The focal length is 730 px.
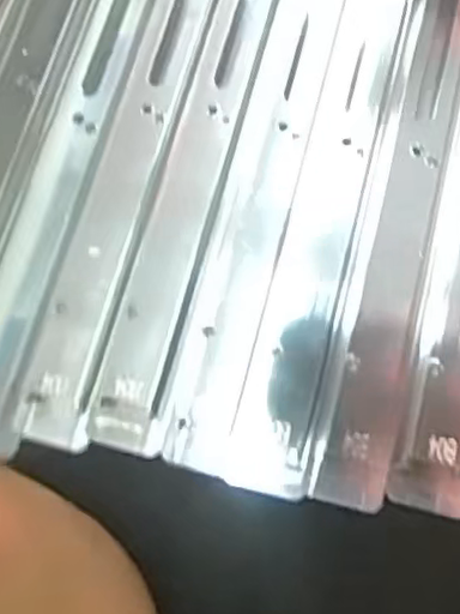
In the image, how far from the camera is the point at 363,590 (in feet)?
0.860

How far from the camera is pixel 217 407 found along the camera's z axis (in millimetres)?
259

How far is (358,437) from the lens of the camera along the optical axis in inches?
9.79

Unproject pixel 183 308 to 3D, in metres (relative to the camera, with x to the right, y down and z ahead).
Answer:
(-0.016, 0.000, 0.265)

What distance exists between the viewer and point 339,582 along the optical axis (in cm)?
26.4

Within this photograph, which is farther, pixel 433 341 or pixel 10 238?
pixel 10 238

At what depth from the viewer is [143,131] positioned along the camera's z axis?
0.911 feet

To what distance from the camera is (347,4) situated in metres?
0.281

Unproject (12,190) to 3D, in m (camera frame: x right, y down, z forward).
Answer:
(-0.082, -0.045, 0.282)

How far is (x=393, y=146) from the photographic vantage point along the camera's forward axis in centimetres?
26.2

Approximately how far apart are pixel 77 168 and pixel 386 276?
0.122 meters

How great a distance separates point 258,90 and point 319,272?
76mm

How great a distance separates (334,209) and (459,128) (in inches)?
2.18

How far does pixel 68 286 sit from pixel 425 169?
13.6 cm

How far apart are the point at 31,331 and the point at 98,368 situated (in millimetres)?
28

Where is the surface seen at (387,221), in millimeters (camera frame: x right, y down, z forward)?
(57, -31, 260)

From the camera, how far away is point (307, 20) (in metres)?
0.282

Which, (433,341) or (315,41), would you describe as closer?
(433,341)

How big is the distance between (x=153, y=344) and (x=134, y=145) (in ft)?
0.248

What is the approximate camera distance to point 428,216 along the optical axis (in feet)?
0.848
